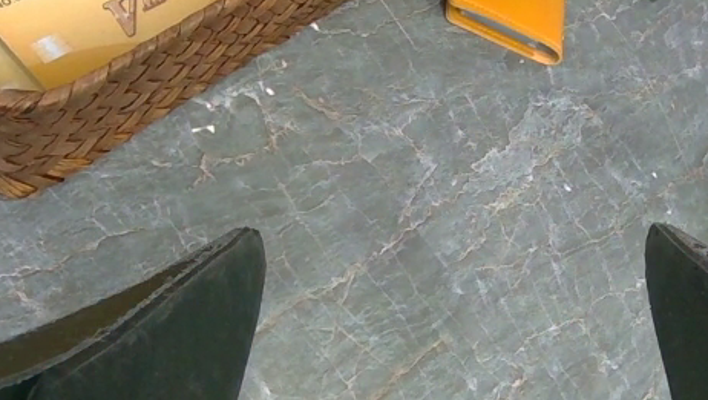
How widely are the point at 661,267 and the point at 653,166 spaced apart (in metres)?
0.281

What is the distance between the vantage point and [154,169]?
270 mm

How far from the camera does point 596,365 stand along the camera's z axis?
1.071 ft

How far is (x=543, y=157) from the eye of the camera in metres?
0.348

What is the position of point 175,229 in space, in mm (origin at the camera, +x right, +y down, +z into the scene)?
(-66, 11, 267)

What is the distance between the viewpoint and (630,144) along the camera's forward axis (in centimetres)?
37.7

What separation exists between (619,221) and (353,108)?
0.166 meters

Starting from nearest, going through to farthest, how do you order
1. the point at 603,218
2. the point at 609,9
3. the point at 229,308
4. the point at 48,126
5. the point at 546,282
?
the point at 229,308 < the point at 48,126 < the point at 546,282 < the point at 603,218 < the point at 609,9

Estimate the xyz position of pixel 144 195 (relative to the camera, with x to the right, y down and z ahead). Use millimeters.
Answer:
(-77, -2, 266)

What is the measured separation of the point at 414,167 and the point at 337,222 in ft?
0.159

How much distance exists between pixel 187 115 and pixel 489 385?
17.6cm

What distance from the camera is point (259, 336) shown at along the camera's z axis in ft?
0.883

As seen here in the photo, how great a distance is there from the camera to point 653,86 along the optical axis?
399mm

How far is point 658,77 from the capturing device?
1.320 ft

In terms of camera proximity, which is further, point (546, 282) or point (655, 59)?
point (655, 59)

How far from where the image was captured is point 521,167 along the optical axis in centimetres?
34.0

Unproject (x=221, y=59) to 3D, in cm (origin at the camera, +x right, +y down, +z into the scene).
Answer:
(-4.9, -5.4, 26.0)

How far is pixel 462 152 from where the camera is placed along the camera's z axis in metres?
0.328

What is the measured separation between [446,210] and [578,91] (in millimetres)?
124

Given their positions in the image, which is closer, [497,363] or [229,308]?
[229,308]

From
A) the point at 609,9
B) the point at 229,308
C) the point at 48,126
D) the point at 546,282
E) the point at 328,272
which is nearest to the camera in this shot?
the point at 229,308

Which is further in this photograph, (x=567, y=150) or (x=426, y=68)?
(x=567, y=150)

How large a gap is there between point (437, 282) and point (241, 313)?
176 millimetres
